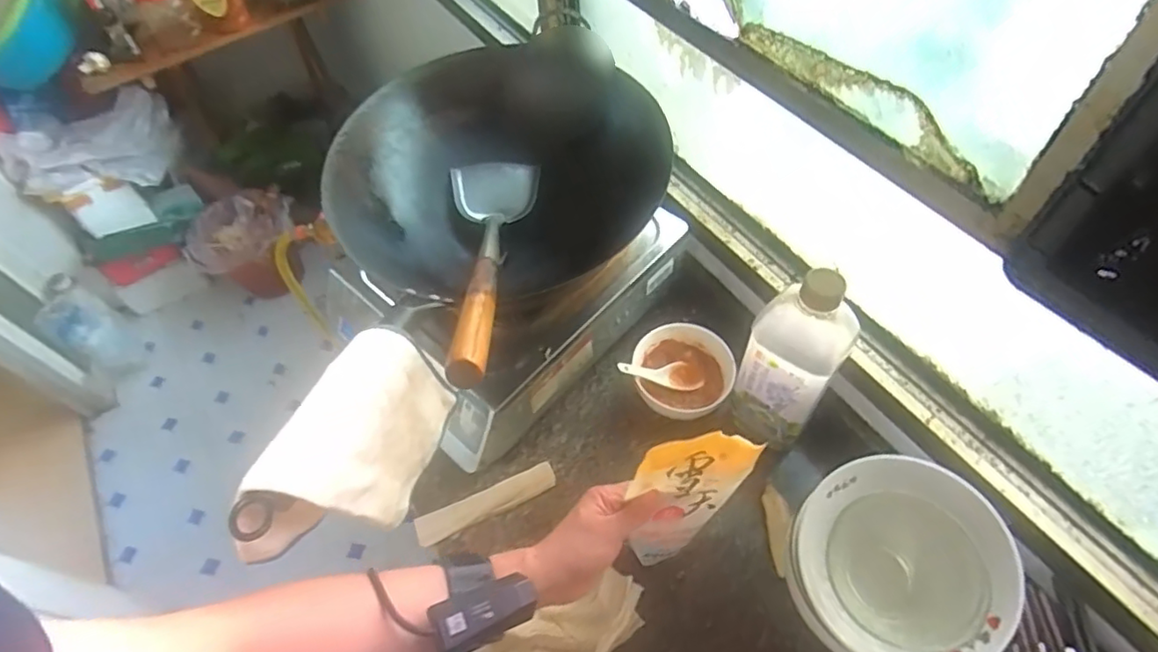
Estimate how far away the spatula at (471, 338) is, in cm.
56.6
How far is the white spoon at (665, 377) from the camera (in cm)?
69.5
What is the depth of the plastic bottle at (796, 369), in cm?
58.4
